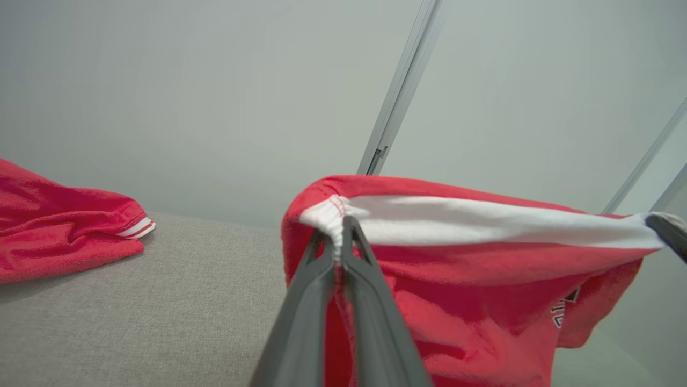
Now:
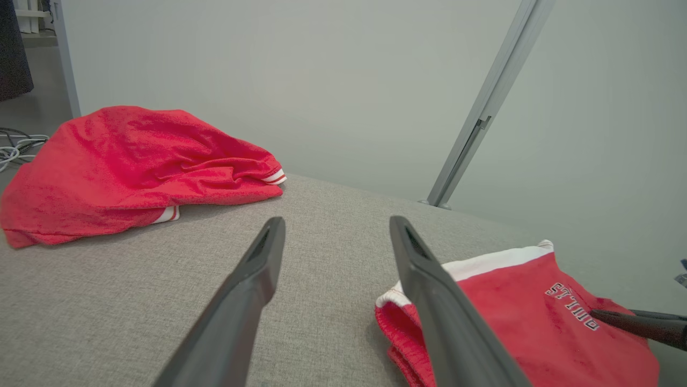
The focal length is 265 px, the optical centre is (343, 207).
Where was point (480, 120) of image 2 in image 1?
[378, 150]
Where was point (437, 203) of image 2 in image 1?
hidden
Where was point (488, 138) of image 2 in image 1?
[388, 166]
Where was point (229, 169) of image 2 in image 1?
[67, 226]
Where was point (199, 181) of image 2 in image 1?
[11, 252]
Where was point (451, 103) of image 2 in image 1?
[352, 133]
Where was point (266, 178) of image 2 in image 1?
[122, 232]
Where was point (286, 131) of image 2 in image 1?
[177, 160]
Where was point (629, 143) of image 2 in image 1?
[504, 168]
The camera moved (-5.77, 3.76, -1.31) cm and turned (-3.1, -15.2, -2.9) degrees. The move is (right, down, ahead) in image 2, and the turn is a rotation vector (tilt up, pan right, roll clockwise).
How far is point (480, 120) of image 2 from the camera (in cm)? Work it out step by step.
In image 1: (378, 150)
Lens distortion: small
With the camera's turn undone = (378, 150) rotated by (3.1, 15.2, 2.9) degrees = (459, 134)
Shift in x = 459 - 480 = -21 px
Pixels from centre = 459 - 343 = 116 px
Depth = (focal length * move right - pixels from centre * move ahead) / shift = (265 * (-5.77) - 116 * (-1.31)) / (-21) = (-1529.05 - (-151.96)) / (-21) = -1377.09 / (-21) = 65.6 cm
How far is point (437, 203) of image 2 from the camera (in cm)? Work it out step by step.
In image 1: hidden, so can't triangulate
Depth by eye: about 79.1 cm
